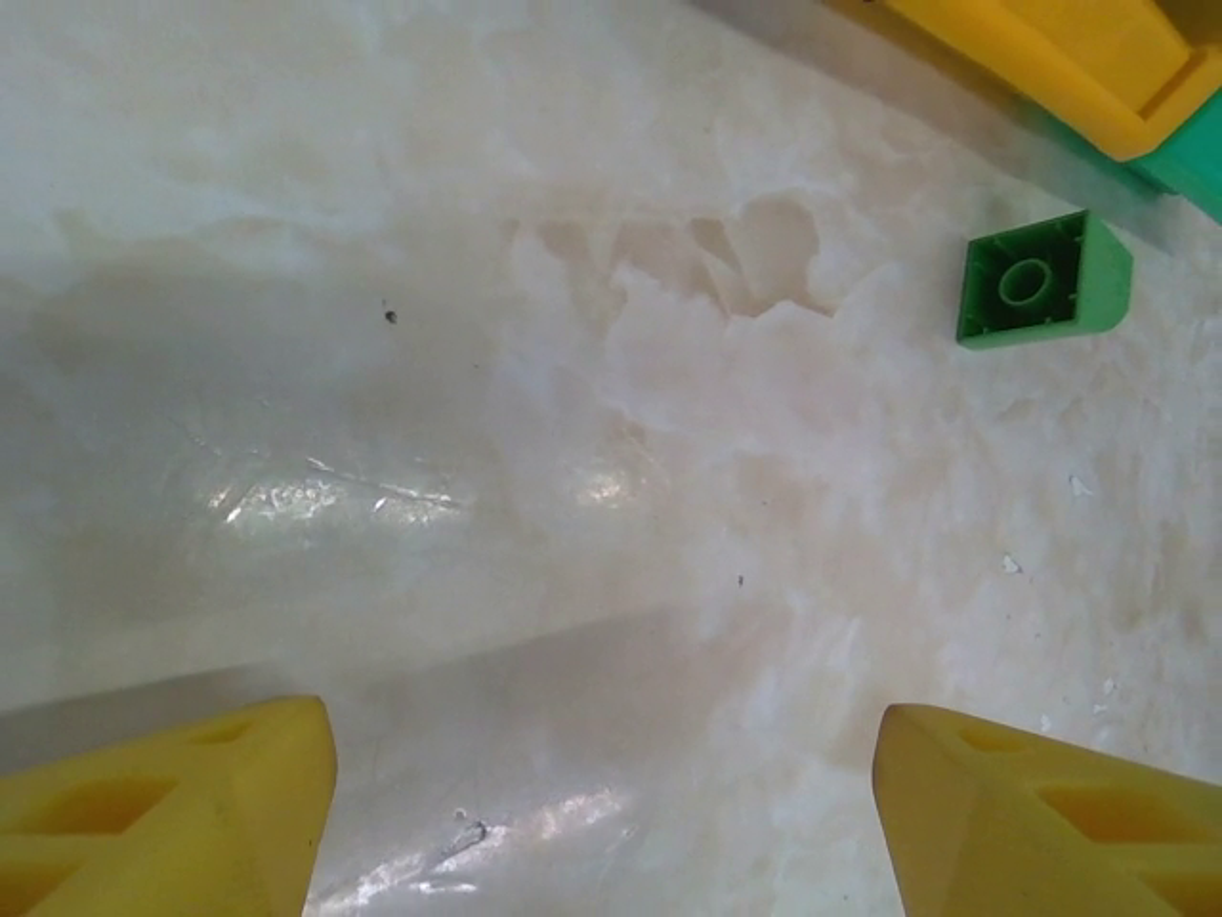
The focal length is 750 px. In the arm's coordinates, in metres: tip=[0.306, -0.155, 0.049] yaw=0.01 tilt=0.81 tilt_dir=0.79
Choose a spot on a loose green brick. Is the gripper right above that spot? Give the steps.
Loose green brick: pixel (1041, 281)
Where the gripper would land: (473, 688)
Error right in the picture ≈ 0.156 m
Error up in the picture ≈ 0.093 m
Picture right, in the arm's axes = (cos(yaw), sin(yaw)) = (cos(0.01), sin(0.01)) = (1.000, 0.010)
Picture up, in the arm's axes = (-sin(yaw), cos(yaw)) = (-0.010, 1.000)
Move = error right * picture right + error up * picture up = 0.156 * (1.000, 0.010) + 0.093 * (-0.010, 1.000) = (0.155, 0.095) m
Target = tip + move = (0.306, -0.155) + (0.155, 0.095) = (0.461, -0.060) m
Distance to move = sqrt(0.155^2 + 0.095^2) = 0.182 m
Lined up (within 0.02 m)? 0.182 >= 0.02, so no
